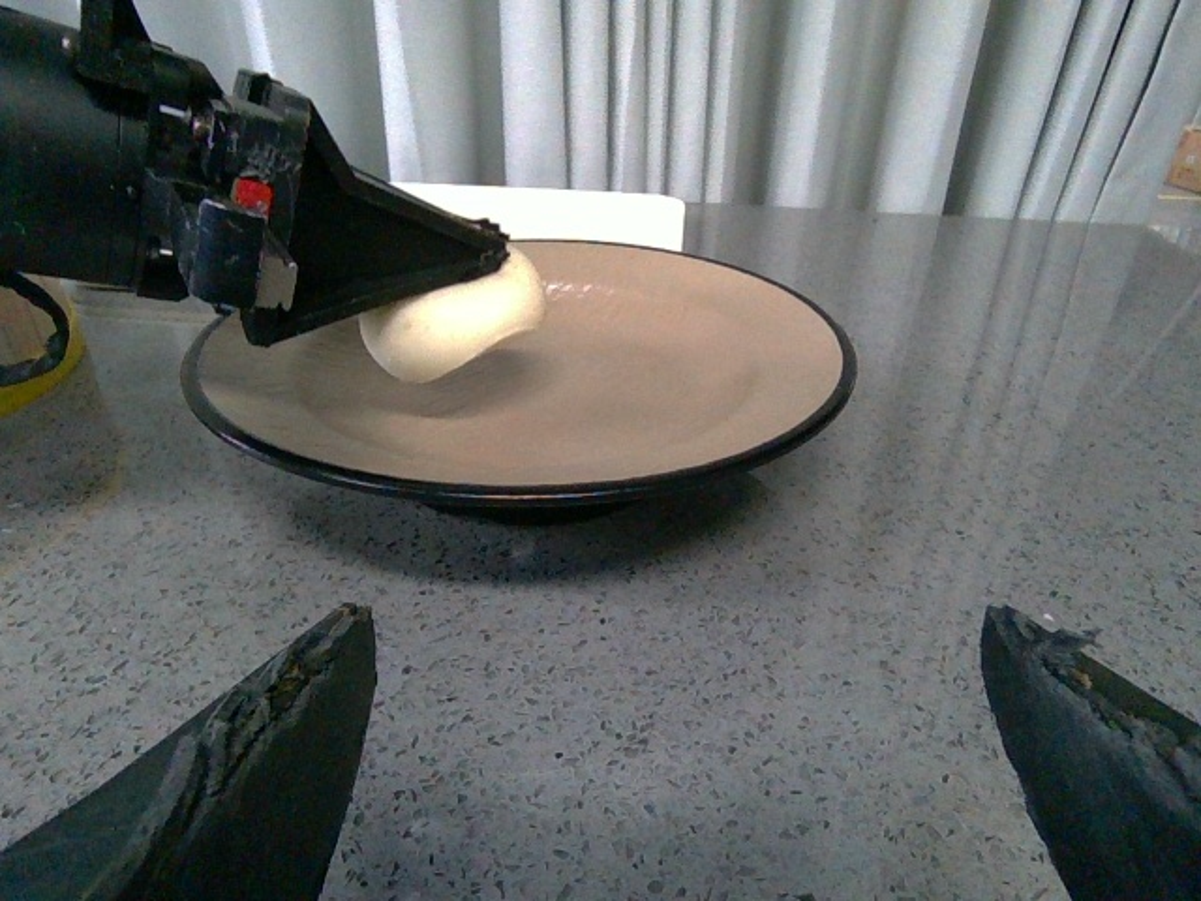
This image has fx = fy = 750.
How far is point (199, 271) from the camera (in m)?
0.163
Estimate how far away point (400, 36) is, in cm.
62.4
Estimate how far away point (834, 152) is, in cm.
66.2
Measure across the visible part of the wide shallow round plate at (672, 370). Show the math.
Actual size ≈ 20.3 cm
Edges: (185, 389), (852, 361)
Size in the image = sqrt((852 - 185)^2 + (389 - 361)^2) = 668 px
